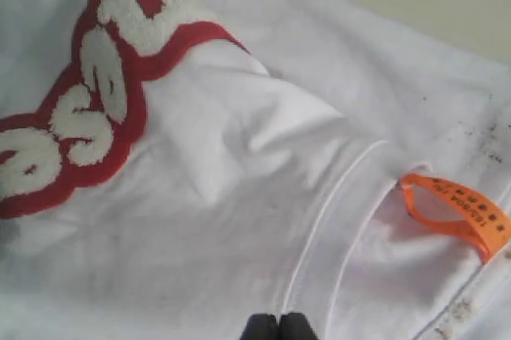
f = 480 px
the orange tag estimated length: 4.8 cm
the orange tag width, estimated: 2.1 cm
the orange tag range from camera: 18.2 cm
